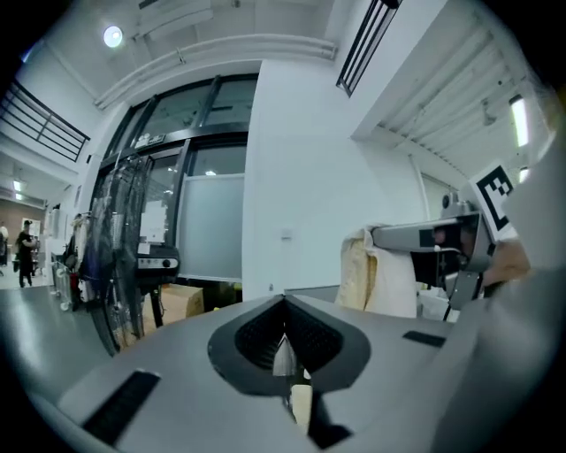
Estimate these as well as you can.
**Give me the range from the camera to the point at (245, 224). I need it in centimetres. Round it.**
About 111 centimetres

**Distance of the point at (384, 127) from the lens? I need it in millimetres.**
About 1313 millimetres

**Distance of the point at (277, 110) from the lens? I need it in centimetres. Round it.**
About 130 centimetres

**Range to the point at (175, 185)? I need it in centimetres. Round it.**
About 139 centimetres

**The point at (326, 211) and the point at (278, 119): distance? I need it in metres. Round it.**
About 1.20 metres

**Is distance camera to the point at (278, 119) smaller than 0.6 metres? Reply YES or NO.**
NO

